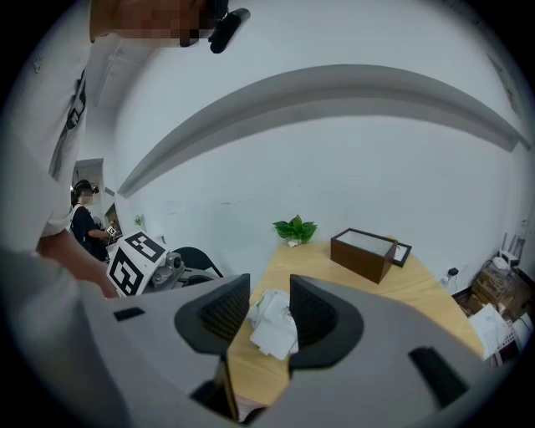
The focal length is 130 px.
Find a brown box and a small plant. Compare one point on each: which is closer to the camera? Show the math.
Brown box: pixel (369, 254), depth ≈ 30.8 cm
Small plant: pixel (298, 232), depth ≈ 59.7 cm
Comparison: 30.8 < 59.7
Closer to the camera: brown box
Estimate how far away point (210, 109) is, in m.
0.504
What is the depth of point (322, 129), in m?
0.492
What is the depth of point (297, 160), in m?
0.567
